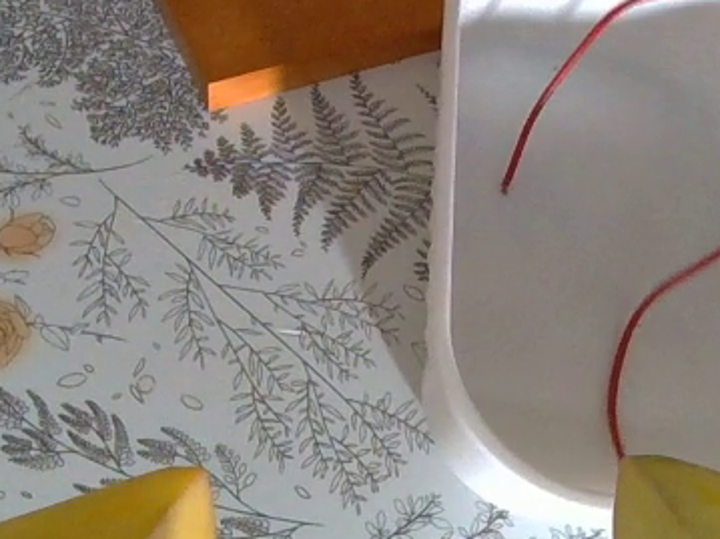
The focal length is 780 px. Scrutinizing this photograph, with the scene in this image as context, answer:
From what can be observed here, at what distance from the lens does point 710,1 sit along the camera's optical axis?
33.4cm

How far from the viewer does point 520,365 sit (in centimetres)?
28.8

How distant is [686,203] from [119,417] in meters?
0.246

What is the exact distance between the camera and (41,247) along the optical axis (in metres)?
0.285

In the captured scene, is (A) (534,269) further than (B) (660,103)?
No

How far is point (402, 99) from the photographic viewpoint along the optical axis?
34.3 centimetres

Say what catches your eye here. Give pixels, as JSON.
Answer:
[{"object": "red cable", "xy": [694, 265]}, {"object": "white tray", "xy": [444, 315]}]

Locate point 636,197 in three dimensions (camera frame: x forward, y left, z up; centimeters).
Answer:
(33.3, -12.1, 3.1)

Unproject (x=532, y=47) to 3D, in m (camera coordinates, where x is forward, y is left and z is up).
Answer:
(0.360, -0.082, 0.106)

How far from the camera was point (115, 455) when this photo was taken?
10.05 inches

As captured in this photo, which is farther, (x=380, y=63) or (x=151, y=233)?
(x=380, y=63)

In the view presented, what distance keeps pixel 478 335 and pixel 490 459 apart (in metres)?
0.087

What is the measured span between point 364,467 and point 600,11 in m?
0.233

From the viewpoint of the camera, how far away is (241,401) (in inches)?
10.60

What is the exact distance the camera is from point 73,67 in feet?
1.068

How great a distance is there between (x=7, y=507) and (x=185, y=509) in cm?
18.6

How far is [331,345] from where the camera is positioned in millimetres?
283

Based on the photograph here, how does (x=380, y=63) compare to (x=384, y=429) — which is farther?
(x=380, y=63)
